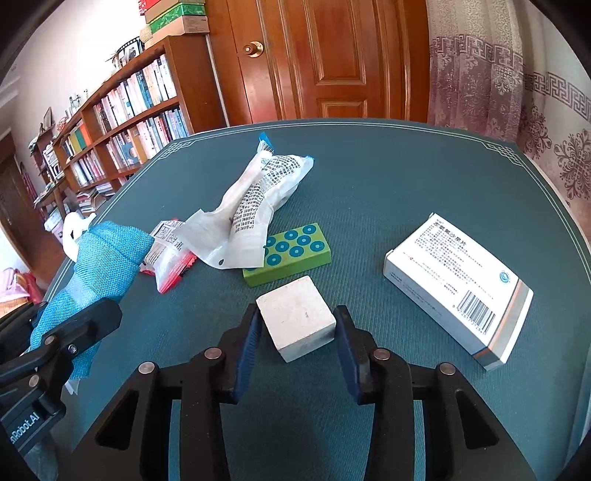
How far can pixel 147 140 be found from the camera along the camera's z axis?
83.4cm

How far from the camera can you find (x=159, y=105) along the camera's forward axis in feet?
2.155

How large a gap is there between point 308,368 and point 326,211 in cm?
12.9

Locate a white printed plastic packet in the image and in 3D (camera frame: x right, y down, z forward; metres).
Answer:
(255,207), at (-0.029, -0.030, 0.156)

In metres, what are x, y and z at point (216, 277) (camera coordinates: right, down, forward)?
(-0.061, 0.020, 0.166)

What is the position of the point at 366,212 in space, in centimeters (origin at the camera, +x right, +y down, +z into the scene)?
(6.0, -3.2, 18.6)

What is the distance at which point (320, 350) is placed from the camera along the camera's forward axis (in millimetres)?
120

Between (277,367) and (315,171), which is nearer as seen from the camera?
(277,367)

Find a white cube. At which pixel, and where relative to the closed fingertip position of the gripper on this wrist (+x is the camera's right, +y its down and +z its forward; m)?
[296, 322], offset (-0.001, -0.003, -0.026)

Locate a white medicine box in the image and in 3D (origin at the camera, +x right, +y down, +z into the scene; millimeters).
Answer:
(458, 281), at (96, 18, 109)

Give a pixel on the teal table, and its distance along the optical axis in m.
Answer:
(406, 178), 0.212 m

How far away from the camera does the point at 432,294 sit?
10.8cm

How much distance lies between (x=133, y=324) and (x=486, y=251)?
0.274 m

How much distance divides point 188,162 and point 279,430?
37.8cm

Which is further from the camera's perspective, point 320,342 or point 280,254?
point 280,254

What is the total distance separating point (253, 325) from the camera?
0.345ft

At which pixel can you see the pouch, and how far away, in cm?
(107, 255), 9.0 cm

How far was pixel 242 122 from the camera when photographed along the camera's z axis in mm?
875

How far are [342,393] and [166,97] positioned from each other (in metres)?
1.075

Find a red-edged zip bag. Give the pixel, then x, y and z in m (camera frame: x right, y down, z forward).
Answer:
(168, 255), at (-0.097, 0.004, 0.154)

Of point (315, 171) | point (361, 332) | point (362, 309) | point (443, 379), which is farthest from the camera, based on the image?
point (315, 171)

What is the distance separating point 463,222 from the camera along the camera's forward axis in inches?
6.37

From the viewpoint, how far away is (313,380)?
0.109 meters
